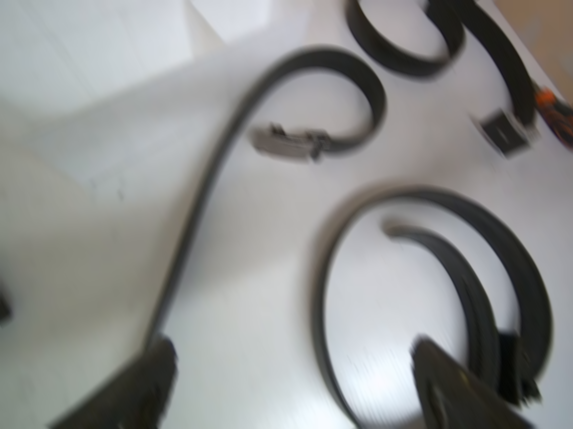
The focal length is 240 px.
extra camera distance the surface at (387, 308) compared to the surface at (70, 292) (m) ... 0.05
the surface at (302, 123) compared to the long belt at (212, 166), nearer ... long belt at (212, 166)
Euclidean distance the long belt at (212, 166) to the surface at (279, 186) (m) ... 0.08
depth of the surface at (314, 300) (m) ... 0.25
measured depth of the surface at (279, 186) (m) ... 0.28
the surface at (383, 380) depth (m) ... 0.24
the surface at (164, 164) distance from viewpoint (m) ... 0.27
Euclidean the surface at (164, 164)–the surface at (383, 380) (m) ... 0.32
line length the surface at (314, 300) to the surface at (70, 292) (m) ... 0.22
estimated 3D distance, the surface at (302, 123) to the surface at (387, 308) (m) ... 0.24
